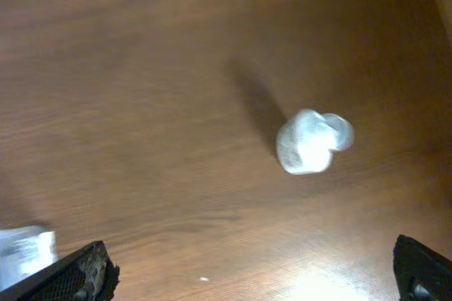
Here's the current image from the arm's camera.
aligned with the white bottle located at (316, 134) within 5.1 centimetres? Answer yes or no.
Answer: No
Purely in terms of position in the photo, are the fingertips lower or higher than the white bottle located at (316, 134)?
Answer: Lower
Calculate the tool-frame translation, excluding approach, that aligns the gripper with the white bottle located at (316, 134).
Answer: 7 centimetres right, 2 centimetres down
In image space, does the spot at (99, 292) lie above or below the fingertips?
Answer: Below
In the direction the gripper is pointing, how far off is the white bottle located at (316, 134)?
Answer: 18 centimetres
